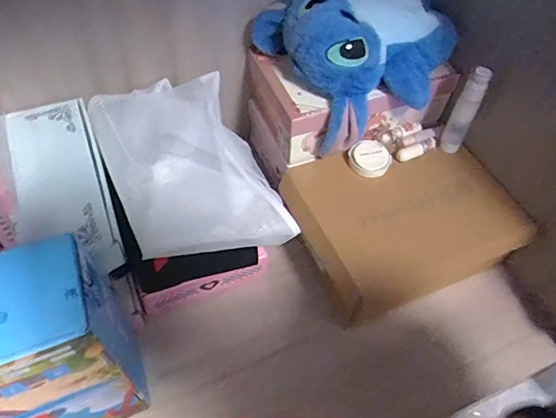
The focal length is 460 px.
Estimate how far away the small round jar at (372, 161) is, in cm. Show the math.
Endpoints: (347, 159), (392, 159)
Real size ≈ 7.0 cm
Size in pixels = 392 − 347 = 45 px
Depth = focal length × real size ÷ size in pixels = 460 × 7.0 ÷ 45 = 71.6 cm
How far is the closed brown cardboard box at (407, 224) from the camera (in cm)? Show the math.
Endpoints: (310, 252), (491, 174)
Real size ≈ 31.3 cm
Size in pixels = √((491 − 310)² + (252 − 174)²) = 197 px
Depth = focal length × real size ÷ size in pixels = 460 × 31.3 ÷ 197 = 73.1 cm
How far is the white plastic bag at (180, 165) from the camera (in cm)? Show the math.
Endpoints: (160, 80), (230, 249)
Real size ≈ 25.7 cm
Size in pixels = √((230 − 160)² + (249 − 80)²) = 183 px
Depth = focal length × real size ÷ size in pixels = 460 × 25.7 ÷ 183 = 64.6 cm
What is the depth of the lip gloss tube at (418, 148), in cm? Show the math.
Endpoints: (395, 158), (436, 142)
Real size ≈ 7.0 cm
Size in pixels = √((436 − 395)² + (158 − 142)²) = 44 px
Depth = focal length × real size ÷ size in pixels = 460 × 7.0 ÷ 44 = 73.2 cm
